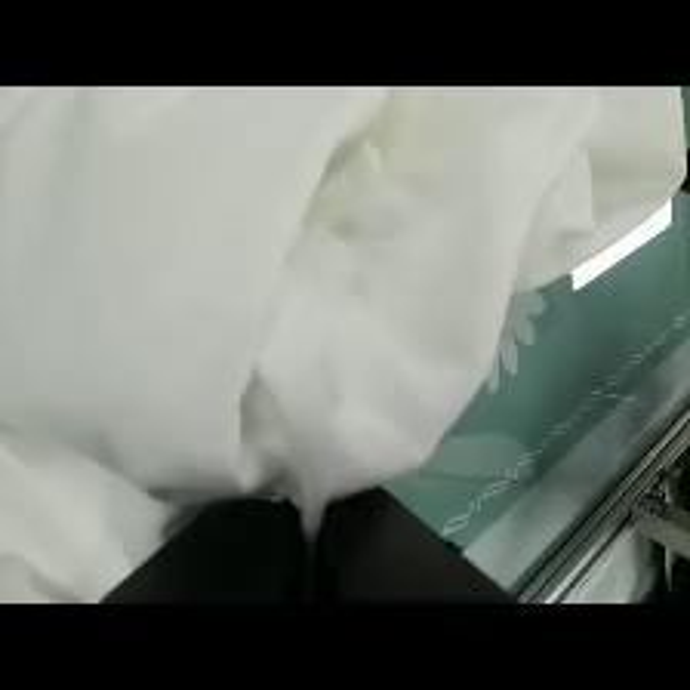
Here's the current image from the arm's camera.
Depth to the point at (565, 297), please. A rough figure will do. 17 inches
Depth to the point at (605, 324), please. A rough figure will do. 18 inches
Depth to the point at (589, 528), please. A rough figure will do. 19 inches
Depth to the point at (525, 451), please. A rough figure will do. 16 inches
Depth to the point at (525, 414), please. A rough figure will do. 16 inches
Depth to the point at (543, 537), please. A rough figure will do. 17 inches
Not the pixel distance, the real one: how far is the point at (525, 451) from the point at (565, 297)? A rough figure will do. 4 inches
